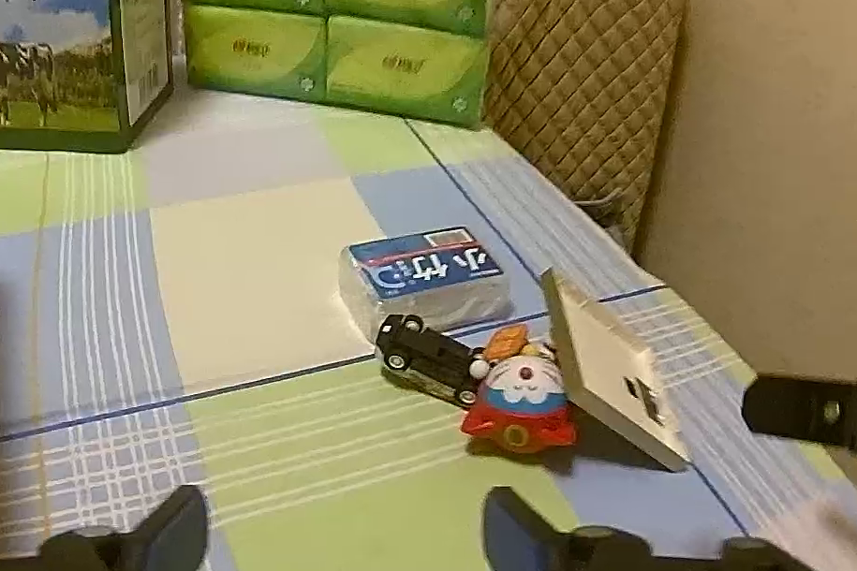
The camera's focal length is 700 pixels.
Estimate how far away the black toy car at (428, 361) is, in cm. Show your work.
True size ≈ 2.9 cm
Endpoints: (416, 385), (443, 334)
Size in pixels = √((443 - 416)² + (385 - 334)²) = 58 px
Depth = focal length × true size / size in pixels = 700 × 2.9 / 58 = 35.0 cm
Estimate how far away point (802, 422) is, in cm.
17.1
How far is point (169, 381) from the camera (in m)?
0.35
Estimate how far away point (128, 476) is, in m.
0.30
